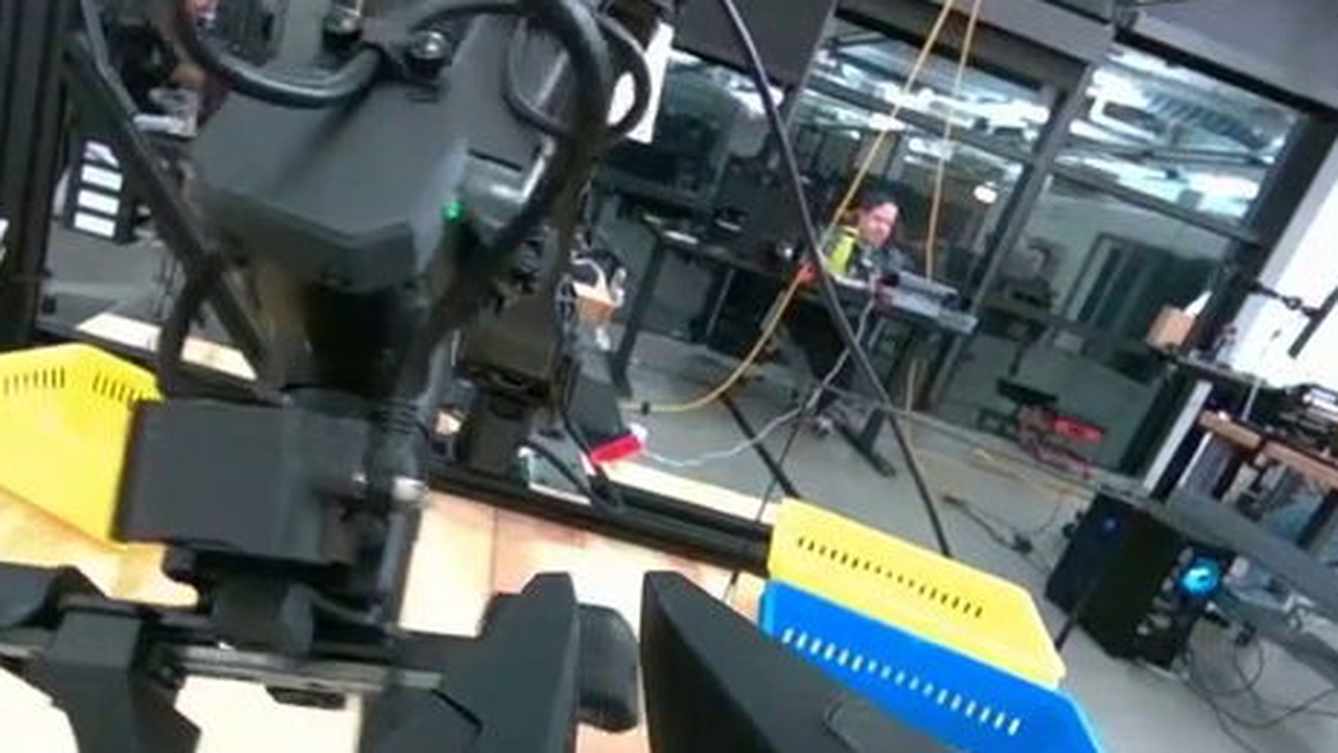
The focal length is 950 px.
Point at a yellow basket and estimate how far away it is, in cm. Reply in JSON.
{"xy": [870, 571], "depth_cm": 55.8}
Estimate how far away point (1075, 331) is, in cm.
450.3
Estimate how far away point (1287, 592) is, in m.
3.27
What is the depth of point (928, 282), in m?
4.34
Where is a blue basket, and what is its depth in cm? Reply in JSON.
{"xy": [991, 713], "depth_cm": 41.6}
